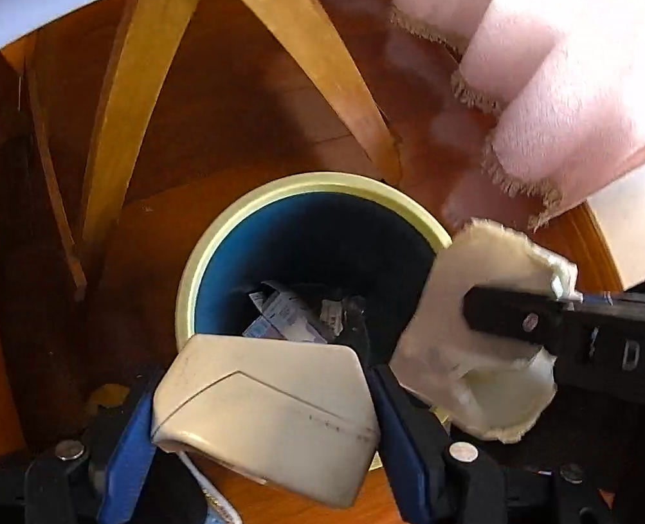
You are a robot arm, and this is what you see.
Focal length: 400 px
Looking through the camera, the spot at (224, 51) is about 615 millimetres away.
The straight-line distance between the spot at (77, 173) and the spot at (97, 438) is 570 millimetres.
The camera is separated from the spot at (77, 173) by 510 millimetres.
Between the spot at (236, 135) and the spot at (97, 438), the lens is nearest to the spot at (97, 438).
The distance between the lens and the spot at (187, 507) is 329 millimetres.
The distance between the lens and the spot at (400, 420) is 87 millimetres.
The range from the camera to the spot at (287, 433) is 86 millimetres.
